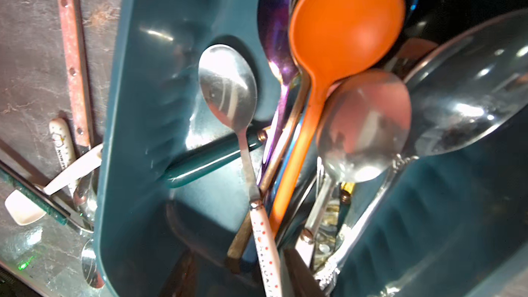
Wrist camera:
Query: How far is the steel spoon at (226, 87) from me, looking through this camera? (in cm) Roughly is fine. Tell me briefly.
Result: It's 16 cm away.
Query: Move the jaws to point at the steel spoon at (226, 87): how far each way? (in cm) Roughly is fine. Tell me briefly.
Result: The offset is 1 cm to the left and 3 cm up.
